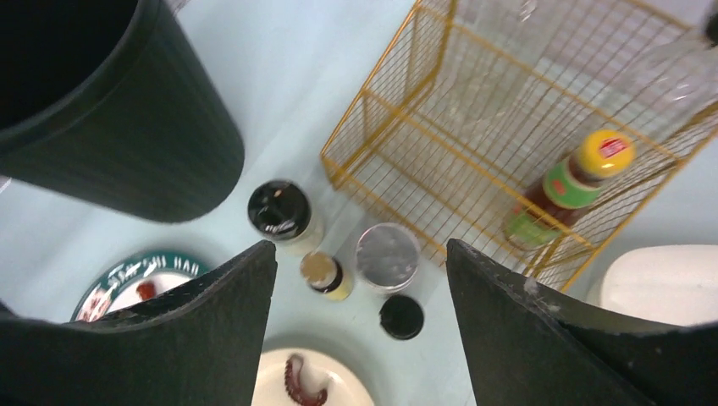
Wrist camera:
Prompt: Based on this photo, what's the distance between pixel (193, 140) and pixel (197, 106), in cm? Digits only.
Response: 3.5

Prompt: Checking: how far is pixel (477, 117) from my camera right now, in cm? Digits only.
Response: 41.5

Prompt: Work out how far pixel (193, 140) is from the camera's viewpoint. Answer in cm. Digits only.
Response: 36.4

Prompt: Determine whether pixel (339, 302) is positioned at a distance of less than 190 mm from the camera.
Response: no

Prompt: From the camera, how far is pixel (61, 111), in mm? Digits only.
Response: 229

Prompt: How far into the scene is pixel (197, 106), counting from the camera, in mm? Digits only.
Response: 353

